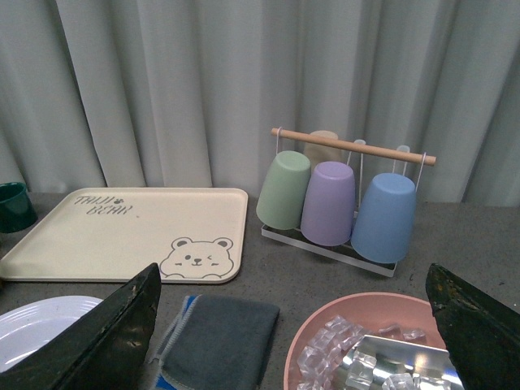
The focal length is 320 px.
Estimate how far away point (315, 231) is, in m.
0.464
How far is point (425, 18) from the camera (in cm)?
51.0
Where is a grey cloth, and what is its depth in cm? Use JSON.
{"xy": [223, 333], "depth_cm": 38.3}
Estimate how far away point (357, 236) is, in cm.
44.6
